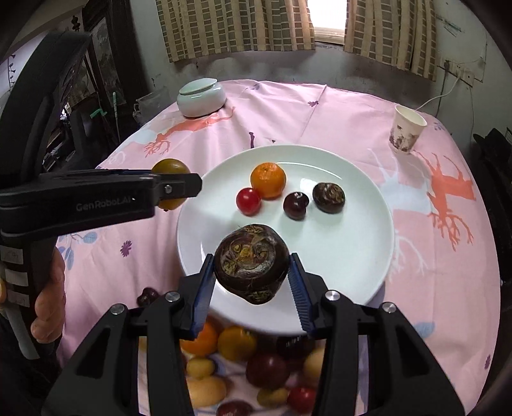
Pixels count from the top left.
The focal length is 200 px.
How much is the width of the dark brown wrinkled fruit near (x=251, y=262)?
About 4.3 centimeters.
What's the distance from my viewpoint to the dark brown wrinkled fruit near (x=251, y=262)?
About 10.4 centimeters.
